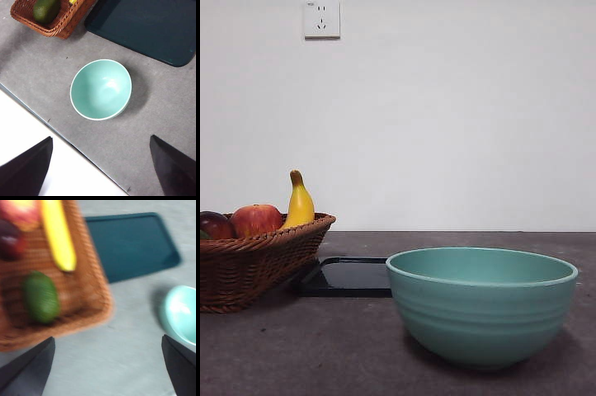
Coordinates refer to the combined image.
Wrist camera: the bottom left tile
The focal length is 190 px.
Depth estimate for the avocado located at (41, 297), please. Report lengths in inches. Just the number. 11.3
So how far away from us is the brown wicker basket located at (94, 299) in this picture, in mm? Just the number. 344
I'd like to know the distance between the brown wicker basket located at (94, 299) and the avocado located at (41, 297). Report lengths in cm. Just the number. 9.4
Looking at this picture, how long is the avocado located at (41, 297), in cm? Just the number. 8.7
